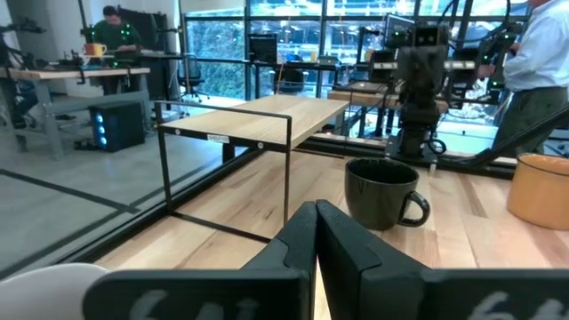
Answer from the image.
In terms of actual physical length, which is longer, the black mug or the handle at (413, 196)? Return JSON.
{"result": "black mug"}

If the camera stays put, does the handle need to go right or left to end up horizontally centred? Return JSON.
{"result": "left"}

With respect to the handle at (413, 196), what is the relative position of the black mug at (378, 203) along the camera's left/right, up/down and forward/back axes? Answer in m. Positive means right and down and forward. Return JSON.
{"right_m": -0.052, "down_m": 0.009, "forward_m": 0.000}

